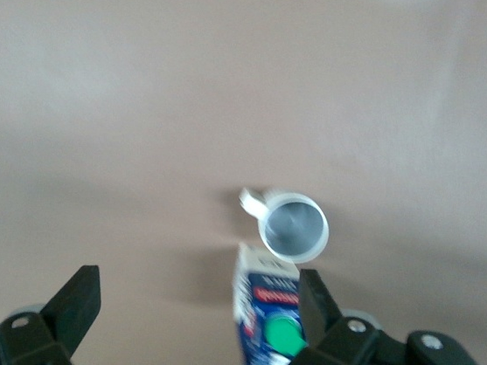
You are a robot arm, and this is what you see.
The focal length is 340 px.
(1) Along the approach direction, how far must the gripper still advance to reach the milk, in cm?
Solution: Looks like 18.6 centimeters.
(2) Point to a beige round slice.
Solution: No beige round slice in view, so I can't say.
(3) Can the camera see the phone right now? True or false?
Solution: False
